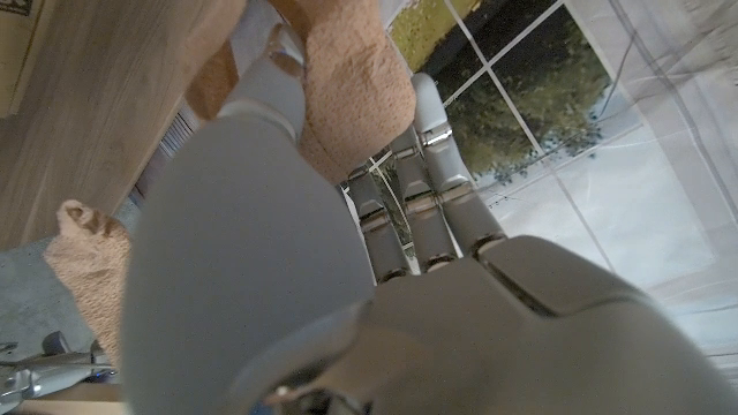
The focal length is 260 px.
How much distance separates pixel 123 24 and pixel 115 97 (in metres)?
0.127

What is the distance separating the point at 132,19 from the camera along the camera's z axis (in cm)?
32.0

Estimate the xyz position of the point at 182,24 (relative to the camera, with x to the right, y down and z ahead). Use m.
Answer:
(-0.259, -0.249, 0.368)

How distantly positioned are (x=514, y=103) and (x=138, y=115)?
59.8 cm

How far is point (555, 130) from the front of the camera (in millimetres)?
271

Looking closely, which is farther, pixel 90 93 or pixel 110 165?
pixel 110 165

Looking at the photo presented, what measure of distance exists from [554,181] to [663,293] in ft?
0.554

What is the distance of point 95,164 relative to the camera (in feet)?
1.622

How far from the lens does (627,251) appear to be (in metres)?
0.279

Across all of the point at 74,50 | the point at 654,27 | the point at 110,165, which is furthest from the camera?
the point at 110,165

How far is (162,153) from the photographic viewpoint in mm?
602

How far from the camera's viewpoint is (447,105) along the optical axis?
0.328m

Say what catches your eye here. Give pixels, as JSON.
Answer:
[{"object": "wrap", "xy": [348, 83]}]

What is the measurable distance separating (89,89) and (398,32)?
1.425 feet

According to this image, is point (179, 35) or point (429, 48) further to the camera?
point (179, 35)

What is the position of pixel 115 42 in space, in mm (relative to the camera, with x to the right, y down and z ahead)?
(-317, -202, 329)

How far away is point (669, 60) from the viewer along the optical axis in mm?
222

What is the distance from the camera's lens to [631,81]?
0.235 meters
